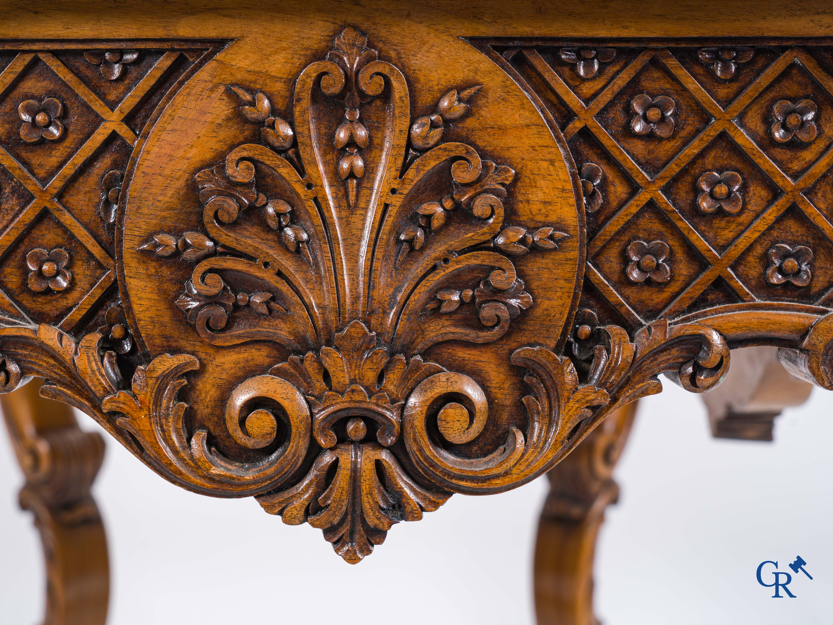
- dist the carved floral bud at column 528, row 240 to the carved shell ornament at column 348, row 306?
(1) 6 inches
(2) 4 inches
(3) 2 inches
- (2)
